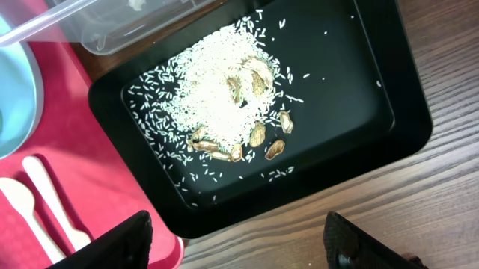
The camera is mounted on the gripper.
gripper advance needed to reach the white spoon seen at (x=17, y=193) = 16 centimetres.
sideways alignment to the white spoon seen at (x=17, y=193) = 27 centimetres left.
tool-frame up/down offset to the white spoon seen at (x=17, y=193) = 11 centimetres down.
